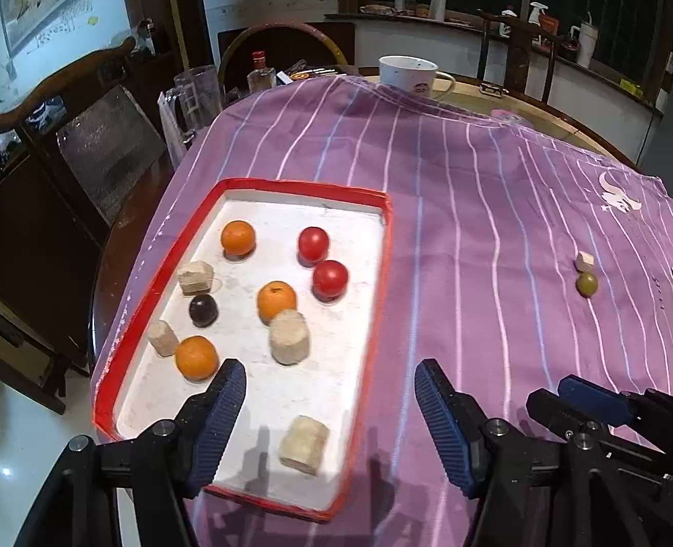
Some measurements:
Which object lies further away from the lens, the point at (145,83) or the point at (461,451)? Reply in plain English.
Measured from the camera, the farther of the point at (145,83) and the point at (461,451) is the point at (145,83).
Which object lies further away from the lens, the point at (307,188) or the point at (322,338)? Reply in plain English.
Measured from the camera, the farther of the point at (307,188) and the point at (322,338) is the point at (307,188).
Which object lies further away from the lens, the point at (483,464) or the point at (195,525)? Reply in plain English.
Measured from the camera, the farther of the point at (483,464) and the point at (195,525) is the point at (195,525).
The point at (331,245) — depth? Report lengths in mm. Reply in plain English.
The distance from the camera to the point at (331,245) is 314 mm.
How far is the point at (145,83) located from the point at (307,188)? Report lengths in mm. Reply in plain English.
The point at (145,83) and the point at (307,188) are 680 mm apart.
